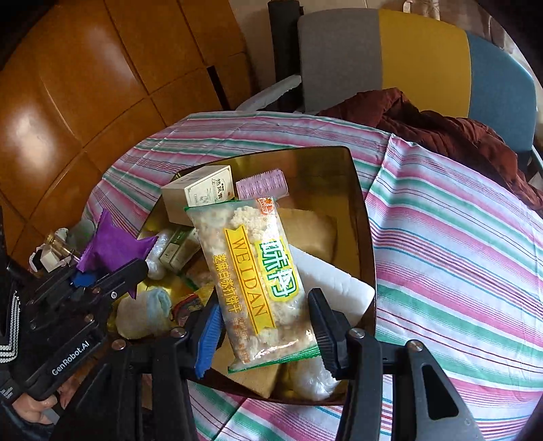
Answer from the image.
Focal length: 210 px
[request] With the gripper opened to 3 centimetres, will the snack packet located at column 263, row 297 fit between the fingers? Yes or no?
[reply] no
